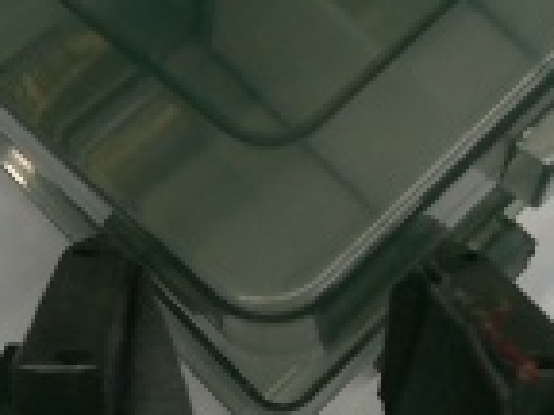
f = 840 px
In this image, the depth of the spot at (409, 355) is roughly 9.5cm.
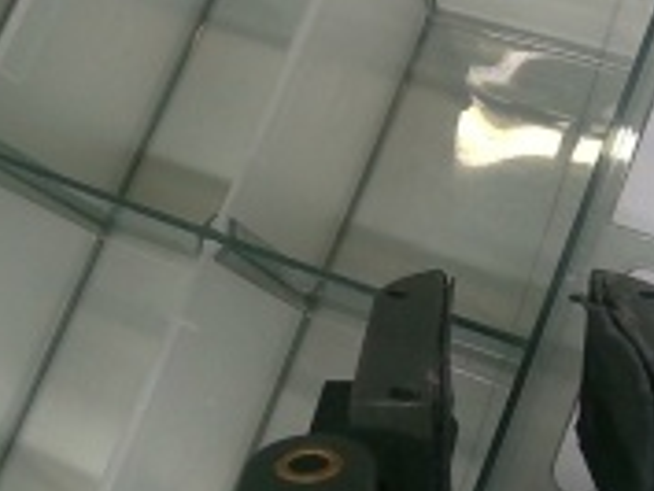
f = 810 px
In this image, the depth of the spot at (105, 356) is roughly 16.6cm.
